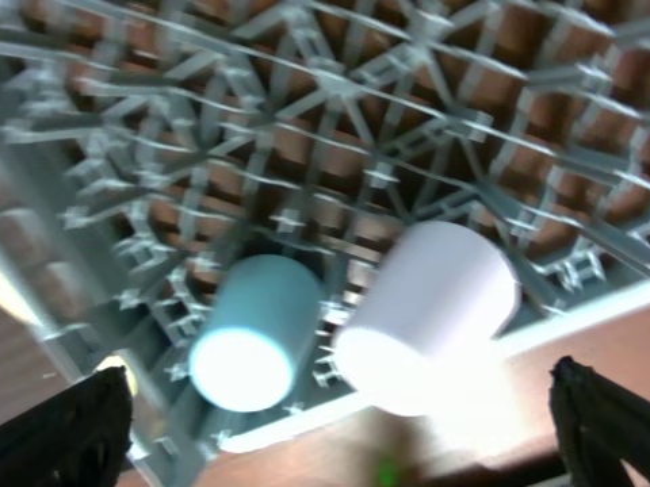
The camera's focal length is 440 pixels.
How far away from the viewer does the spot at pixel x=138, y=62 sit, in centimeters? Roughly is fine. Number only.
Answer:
29
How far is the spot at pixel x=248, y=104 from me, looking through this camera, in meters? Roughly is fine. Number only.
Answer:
0.29
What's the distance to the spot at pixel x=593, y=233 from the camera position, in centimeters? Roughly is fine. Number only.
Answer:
27
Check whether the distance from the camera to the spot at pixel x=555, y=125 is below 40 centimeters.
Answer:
Yep.
